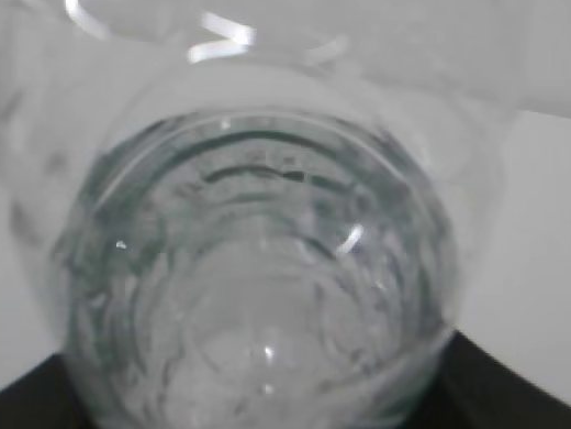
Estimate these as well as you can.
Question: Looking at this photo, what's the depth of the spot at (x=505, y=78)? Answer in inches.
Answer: ~14.7in

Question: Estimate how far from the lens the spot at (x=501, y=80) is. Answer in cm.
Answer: ~37.3cm

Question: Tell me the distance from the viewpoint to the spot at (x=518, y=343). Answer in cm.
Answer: ~22.4cm

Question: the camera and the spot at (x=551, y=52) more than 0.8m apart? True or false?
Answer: false

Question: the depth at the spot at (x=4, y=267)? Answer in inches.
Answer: ~10.0in

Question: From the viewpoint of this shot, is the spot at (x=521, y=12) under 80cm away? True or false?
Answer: true

